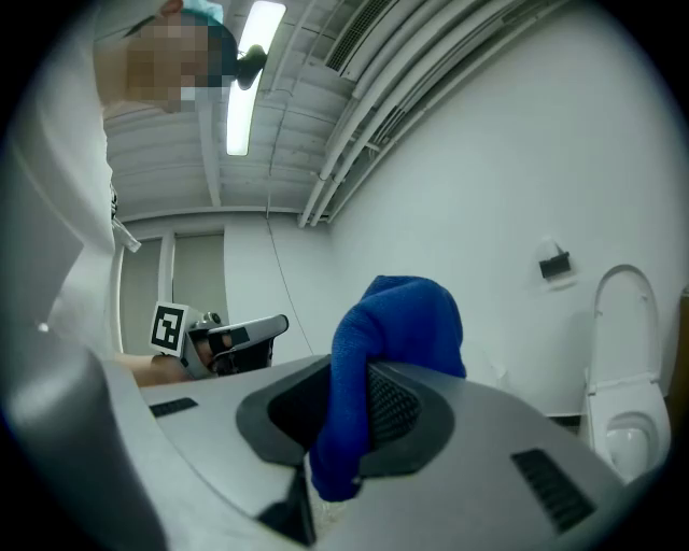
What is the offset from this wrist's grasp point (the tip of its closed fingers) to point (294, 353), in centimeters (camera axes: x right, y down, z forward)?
(-64.2, 90.0, 173.4)

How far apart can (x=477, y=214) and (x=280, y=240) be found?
2179mm

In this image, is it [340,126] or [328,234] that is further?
[328,234]

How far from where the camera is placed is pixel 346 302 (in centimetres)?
230.6

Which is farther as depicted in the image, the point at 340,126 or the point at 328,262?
the point at 328,262

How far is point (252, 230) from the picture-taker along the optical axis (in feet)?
6.459

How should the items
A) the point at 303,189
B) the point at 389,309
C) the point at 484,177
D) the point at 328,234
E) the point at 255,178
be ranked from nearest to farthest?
the point at 389,309 < the point at 484,177 < the point at 255,178 < the point at 303,189 < the point at 328,234

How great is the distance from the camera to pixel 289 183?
187.7 centimetres

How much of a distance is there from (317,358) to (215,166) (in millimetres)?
2041

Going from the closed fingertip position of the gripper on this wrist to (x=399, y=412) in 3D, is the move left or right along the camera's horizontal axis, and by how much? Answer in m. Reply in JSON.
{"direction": "right", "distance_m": 0.032}

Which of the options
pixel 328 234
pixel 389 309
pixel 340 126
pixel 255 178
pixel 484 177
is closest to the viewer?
pixel 389 309

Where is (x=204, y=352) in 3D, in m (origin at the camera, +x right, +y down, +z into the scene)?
(-0.199, 0.106, 0.170)

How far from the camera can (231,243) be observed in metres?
1.803

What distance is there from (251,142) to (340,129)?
2.960ft

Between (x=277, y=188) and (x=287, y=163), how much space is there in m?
0.419

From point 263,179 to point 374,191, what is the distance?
1.349 meters

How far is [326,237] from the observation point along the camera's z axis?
2.474m

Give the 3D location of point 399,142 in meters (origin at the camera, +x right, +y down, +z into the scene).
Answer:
(0.495, -1.254, 1.225)

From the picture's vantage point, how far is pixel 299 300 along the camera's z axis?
2.043 m

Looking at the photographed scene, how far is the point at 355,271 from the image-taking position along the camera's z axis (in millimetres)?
2048

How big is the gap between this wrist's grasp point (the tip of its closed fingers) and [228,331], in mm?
173

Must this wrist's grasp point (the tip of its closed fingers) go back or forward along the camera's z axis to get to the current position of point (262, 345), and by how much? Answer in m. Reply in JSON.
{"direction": "forward", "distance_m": 0.105}

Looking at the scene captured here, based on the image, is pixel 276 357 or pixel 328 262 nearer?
pixel 276 357

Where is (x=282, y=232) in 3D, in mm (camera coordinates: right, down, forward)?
(-913, -616, 2167)

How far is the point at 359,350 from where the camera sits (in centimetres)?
9.2

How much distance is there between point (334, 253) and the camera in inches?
96.75

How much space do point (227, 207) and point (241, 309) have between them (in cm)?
129.8
